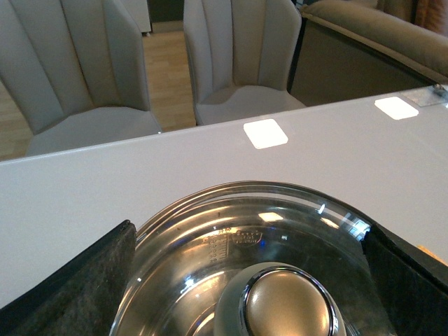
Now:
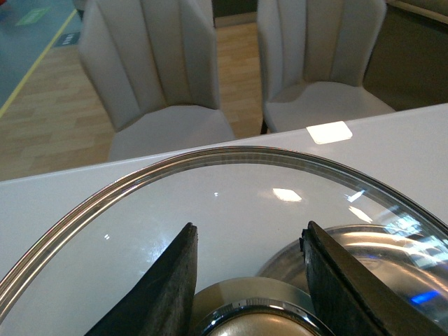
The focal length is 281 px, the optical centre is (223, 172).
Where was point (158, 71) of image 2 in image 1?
[83, 70]
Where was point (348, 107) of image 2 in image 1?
[274, 109]
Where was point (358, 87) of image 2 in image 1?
[283, 91]
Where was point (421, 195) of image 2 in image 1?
[319, 180]
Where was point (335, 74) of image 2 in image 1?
[262, 79]
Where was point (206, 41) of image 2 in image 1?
[132, 41]
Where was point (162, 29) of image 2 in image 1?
[84, 27]
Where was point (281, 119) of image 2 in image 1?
[213, 120]
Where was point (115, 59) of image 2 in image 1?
[31, 55]
